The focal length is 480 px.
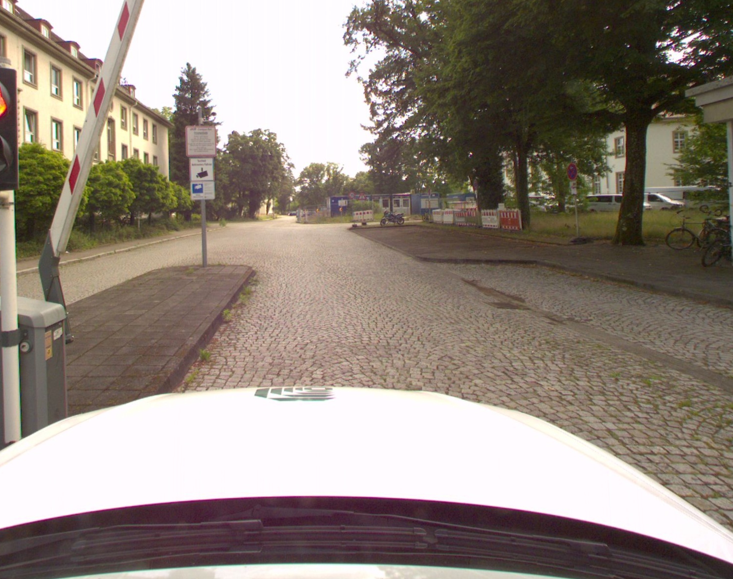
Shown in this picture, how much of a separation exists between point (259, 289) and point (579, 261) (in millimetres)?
8312

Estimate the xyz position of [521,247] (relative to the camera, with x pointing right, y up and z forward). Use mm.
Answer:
(5383, 1589, 18351)

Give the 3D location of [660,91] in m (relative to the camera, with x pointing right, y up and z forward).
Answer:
(8.78, 6.02, 15.47)

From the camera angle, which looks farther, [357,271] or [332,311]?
[357,271]

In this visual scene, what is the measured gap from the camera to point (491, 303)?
8.87 metres

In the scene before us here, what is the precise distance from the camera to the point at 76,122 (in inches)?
1143

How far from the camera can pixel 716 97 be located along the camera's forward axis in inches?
422

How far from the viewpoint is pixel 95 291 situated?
9088 mm

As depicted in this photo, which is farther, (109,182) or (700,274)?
(109,182)

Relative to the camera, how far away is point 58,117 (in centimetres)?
2656

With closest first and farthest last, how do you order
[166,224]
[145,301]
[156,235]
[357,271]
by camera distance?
[145,301]
[357,271]
[156,235]
[166,224]

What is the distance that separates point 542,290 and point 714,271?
134 inches

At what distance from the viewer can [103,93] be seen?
8.63ft

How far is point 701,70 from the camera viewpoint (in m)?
14.3

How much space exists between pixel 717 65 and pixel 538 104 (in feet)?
15.6

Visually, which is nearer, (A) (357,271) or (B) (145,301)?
(B) (145,301)

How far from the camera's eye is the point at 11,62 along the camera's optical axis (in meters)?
2.08

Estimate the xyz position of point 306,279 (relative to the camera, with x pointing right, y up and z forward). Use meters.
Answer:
(-1.46, 0.24, 11.03)

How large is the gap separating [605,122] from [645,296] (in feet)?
30.8

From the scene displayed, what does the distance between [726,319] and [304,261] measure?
388 inches

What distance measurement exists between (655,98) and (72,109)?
3203cm

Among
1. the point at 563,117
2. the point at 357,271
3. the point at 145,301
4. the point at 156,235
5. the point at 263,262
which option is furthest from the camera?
the point at 156,235

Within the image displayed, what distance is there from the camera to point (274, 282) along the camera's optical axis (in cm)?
1036
